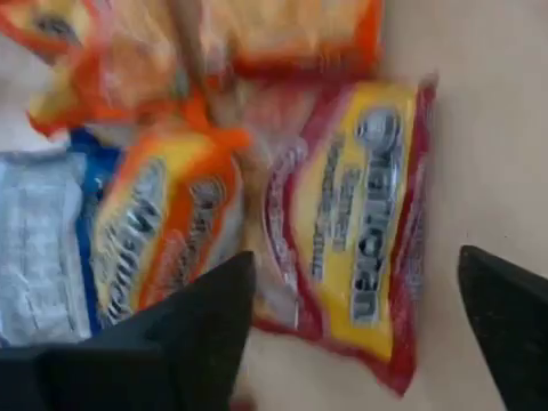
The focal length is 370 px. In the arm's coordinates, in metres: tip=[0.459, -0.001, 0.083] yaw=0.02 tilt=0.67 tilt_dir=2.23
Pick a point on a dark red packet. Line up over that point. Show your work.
Dark red packet: pixel (349, 223)
Spot straight below the gripper: (400, 269)
Offset right in the image ≈ -0.018 m
Offset up in the image ≈ 0.019 m
Image right, in the arm's axes = (cos(yaw), sin(yaw)) = (cos(0.02), sin(0.02)) = (1.000, 0.020)
Image up, in the arm's axes = (-sin(yaw), cos(yaw)) = (-0.020, 1.000)
Move = offset right · image right + offset up · image up = -0.018 · (1.000, 0.020) + 0.019 · (-0.020, 1.000) = (-0.018, 0.019) m
New position = tip + move = (0.459, -0.001) + (-0.018, 0.019) = (0.441, 0.018) m
Length of the move = √((-0.018)² + 0.019²) = 0.026 m
Already lined up (within 0.02 m)? 0.026 ≥ 0.02, so no
